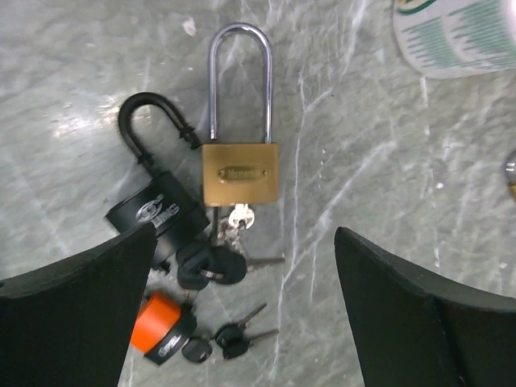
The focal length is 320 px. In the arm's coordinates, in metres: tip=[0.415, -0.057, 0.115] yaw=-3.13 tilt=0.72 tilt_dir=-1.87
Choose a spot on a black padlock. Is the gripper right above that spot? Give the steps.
Black padlock: at (164, 203)
Where the gripper would land: (220, 196)
Gap right in the picture ≈ -0.039 m
Gap up in the picture ≈ -0.002 m
Picture right, in the arm's axes = (cos(yaw), sin(yaw)) = (cos(-3.13), sin(-3.13)) = (-1.000, -0.012)
Picture up, in the arm's axes = (-sin(yaw), cos(yaw)) = (0.012, -1.000)
Move = gap right × picture right + gap up × picture up = -0.039 × (-1.000, -0.012) + (-0.002) × (0.012, -1.000) = (0.039, 0.002) m
Goal = tip + move = (0.415, -0.057) + (0.039, 0.002) = (0.454, -0.055) m
Length of the move = √(0.039² + 0.002²) = 0.039 m
Lined up (within 0.02 m)? 0.039 ≥ 0.02, so no
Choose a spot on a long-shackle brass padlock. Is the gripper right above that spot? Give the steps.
Long-shackle brass padlock: at (240, 172)
Where the gripper would land: (220, 196)
Gap right in the picture ≈ 0.015 m
Gap up in the picture ≈ 0.017 m
Picture right, in the arm's axes = (cos(yaw), sin(yaw)) = (cos(-3.13), sin(-3.13)) = (-1.000, -0.012)
Picture up, in the arm's axes = (-sin(yaw), cos(yaw)) = (0.012, -1.000)
Move = gap right × picture right + gap up × picture up = 0.015 × (-1.000, -0.012) + 0.017 × (0.012, -1.000) = (-0.015, -0.017) m
Goal = tip + move = (0.415, -0.057) + (-0.015, -0.017) = (0.400, -0.074) m
Length of the move = √((-0.015)² + (-0.017)²) = 0.023 m
Lined up (within 0.02 m)? 0.023 ≥ 0.02, so no
